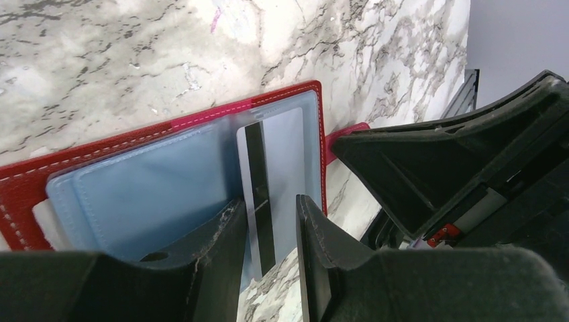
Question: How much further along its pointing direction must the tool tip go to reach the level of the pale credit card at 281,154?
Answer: around 1 inch

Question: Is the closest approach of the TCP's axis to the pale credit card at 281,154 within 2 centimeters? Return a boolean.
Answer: true

